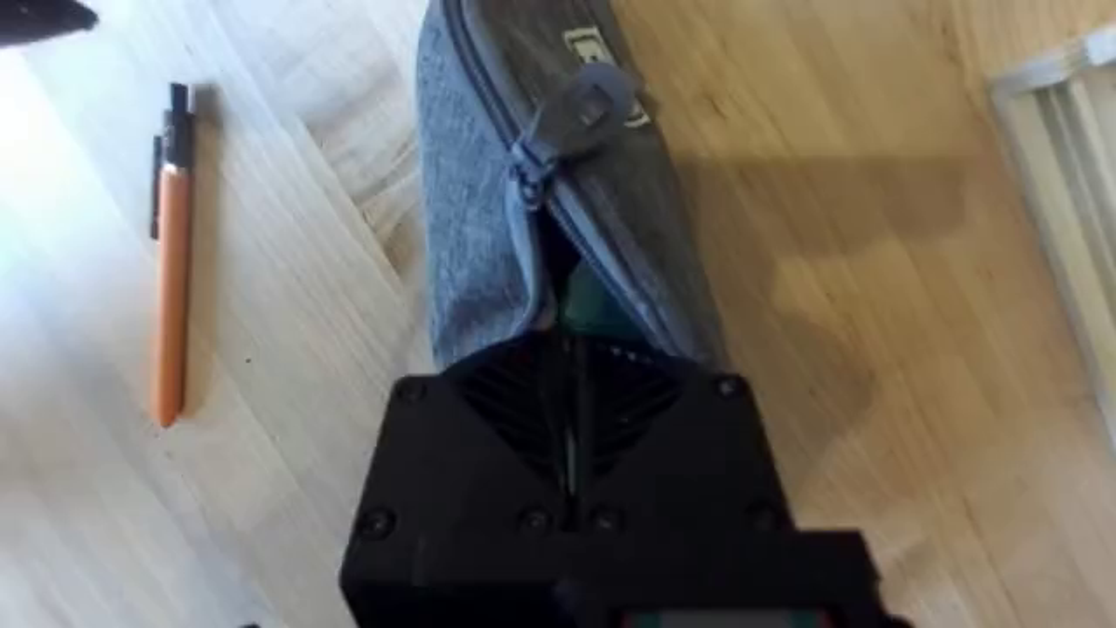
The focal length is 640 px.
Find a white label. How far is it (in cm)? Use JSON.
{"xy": [586, 44], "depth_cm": 21.6}
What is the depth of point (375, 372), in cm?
27.6
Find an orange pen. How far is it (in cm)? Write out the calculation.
Position in the image: (176, 142)
Endpoints: (165, 426), (176, 84)
Apparent size = sqrt((176 - 165)^2 + (426 - 84)^2) = 342 px
Physical size: about 14.6 cm
Depth = focal length * physical size / apparent size = 640 * 14.6 / 342 = 27.3 cm
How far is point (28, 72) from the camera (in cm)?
27.2
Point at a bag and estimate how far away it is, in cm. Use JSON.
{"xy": [555, 215], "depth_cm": 18.7}
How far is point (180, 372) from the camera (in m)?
0.281
